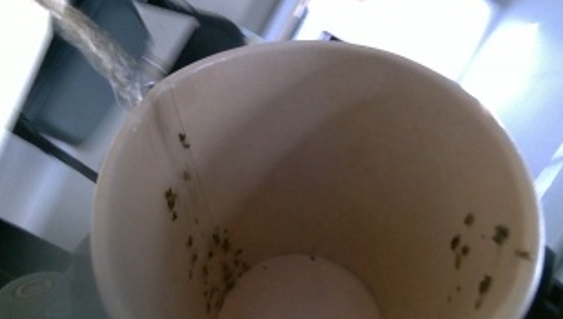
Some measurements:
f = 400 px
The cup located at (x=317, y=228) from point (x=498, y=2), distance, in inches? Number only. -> 87.0
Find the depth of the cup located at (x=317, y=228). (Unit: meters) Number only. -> 0.160
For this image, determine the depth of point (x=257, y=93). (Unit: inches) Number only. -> 4.0
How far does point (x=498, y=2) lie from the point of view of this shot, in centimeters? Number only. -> 197.3
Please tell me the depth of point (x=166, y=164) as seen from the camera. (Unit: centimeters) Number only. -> 9.1
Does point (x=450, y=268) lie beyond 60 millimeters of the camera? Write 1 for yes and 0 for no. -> 1
